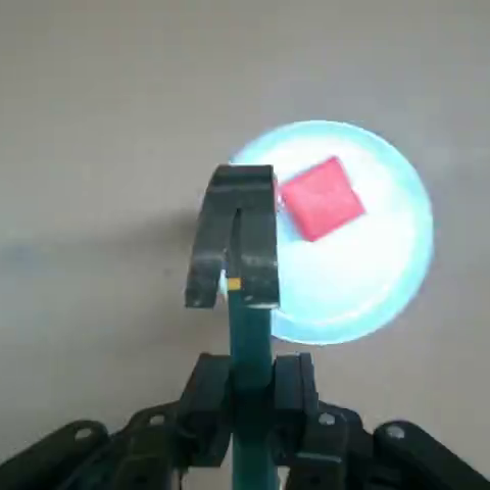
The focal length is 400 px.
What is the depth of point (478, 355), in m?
0.36
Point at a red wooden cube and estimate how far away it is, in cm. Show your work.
Location: (321, 199)
Opposite edges: (290, 216), (351, 184)
Size in pixels = sqrt((351 - 290)^2 + (216 - 184)^2) = 69 px
Physical size: about 5.0 cm
Depth = focal length * physical size / size in pixels = 400 * 5.0 / 69 = 29.0 cm
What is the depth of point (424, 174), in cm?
34.5
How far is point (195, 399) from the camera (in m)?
0.11
